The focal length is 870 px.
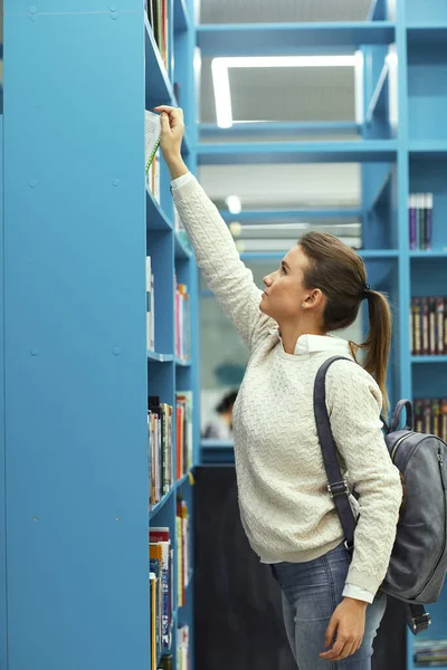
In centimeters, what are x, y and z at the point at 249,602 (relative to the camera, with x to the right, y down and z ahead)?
(12, 121, 396)

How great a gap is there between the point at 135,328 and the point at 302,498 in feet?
1.90

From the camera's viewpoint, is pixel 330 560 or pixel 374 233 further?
pixel 374 233

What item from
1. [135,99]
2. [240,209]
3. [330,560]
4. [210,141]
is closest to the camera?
[330,560]

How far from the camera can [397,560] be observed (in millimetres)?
1743

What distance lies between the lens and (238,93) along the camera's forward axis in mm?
8180

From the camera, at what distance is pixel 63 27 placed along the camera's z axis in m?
2.06

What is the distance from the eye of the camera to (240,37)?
14.0 feet

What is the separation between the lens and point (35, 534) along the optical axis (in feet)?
6.55

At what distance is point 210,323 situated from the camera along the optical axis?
1038 centimetres

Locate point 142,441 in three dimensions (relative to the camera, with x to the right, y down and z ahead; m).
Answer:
(-0.19, 0.25, 2.02)

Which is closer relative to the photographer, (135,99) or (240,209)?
(135,99)

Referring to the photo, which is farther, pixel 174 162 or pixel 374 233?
pixel 374 233

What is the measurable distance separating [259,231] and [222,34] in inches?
254

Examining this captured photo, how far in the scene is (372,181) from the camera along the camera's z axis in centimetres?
530

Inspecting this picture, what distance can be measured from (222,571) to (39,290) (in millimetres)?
2330

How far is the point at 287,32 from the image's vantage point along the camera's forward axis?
165 inches

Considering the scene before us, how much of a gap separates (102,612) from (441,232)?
3.23m

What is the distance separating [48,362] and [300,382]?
1.97 ft

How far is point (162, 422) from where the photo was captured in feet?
8.58

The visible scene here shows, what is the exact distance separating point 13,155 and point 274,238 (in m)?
8.71

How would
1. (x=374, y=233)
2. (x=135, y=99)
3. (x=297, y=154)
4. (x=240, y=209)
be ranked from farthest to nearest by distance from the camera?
(x=240, y=209), (x=374, y=233), (x=297, y=154), (x=135, y=99)

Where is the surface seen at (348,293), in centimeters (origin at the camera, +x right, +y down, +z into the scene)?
(27, -9, 189)
